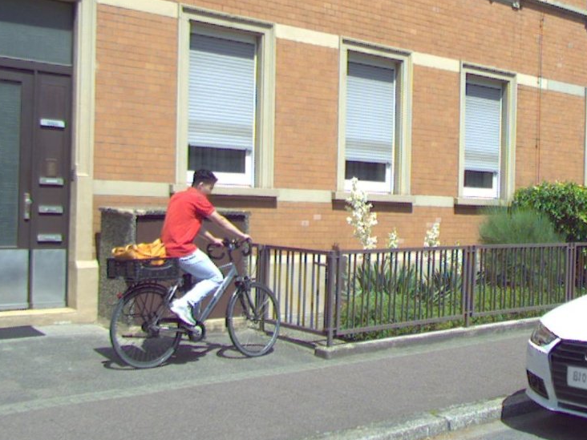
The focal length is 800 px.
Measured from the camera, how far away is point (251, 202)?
379 inches

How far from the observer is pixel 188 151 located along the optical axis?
32.3ft

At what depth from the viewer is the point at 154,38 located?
8.82 m

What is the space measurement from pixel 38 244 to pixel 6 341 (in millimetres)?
1225

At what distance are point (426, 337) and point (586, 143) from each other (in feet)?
22.8

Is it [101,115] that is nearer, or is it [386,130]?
[101,115]

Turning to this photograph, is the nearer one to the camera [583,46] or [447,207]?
[447,207]

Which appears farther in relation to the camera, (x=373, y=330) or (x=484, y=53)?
(x=484, y=53)

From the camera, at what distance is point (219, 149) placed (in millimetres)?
10118

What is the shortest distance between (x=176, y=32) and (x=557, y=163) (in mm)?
7247

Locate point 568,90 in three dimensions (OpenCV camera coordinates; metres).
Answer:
(4.69, -2.12, 13.40)

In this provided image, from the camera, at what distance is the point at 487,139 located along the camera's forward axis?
12457 mm

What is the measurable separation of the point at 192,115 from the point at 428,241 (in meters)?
3.31

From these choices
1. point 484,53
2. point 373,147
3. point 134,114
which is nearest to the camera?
point 134,114

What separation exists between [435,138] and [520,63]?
2358 mm

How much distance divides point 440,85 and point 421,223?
1966mm

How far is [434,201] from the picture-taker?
1150 centimetres

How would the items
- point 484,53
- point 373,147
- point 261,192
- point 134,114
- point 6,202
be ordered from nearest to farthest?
1. point 6,202
2. point 134,114
3. point 261,192
4. point 373,147
5. point 484,53

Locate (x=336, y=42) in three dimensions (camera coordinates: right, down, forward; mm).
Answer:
(563, -2238, 10364)

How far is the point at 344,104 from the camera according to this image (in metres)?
10.5

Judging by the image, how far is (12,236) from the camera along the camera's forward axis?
8.13 metres

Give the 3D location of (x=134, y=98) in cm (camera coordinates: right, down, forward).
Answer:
(-173, -127, 870)

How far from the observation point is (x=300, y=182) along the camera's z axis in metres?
10.1
